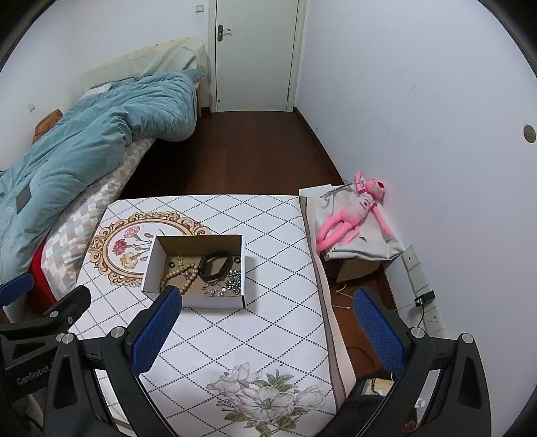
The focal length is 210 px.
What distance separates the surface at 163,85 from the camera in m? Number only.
1.049
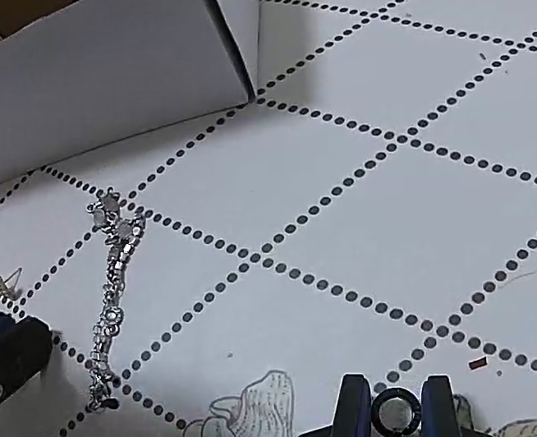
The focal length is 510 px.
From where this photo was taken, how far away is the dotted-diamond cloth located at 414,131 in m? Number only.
0.167
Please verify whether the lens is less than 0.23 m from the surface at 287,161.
yep
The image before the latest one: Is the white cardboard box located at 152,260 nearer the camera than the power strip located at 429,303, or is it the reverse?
white cardboard box
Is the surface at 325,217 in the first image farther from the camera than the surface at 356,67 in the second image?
yep
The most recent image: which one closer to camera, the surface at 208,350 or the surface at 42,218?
surface at 208,350
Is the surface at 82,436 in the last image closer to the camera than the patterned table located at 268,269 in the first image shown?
yep
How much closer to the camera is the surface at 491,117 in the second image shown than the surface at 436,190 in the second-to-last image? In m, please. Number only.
0.340
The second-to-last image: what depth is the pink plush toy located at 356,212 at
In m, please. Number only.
0.816
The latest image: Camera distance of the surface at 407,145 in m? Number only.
0.165
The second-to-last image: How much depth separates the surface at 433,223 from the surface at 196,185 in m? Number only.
0.705
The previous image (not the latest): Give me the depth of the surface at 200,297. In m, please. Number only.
0.307
